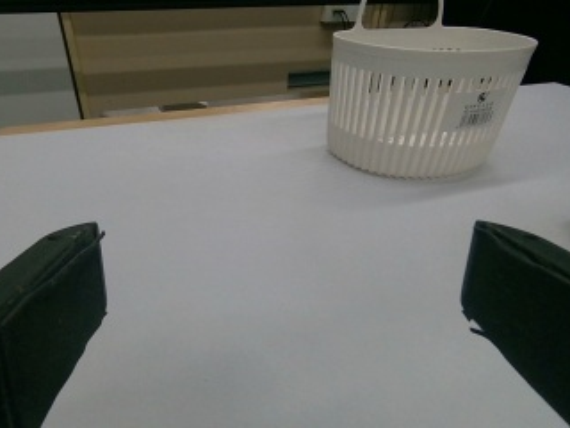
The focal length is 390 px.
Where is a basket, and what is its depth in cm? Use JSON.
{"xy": [424, 82], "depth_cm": 27.3}
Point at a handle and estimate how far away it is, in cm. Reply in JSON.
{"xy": [358, 24], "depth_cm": 33.9}
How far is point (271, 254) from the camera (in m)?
0.238
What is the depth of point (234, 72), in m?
1.483
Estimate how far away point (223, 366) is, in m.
0.171
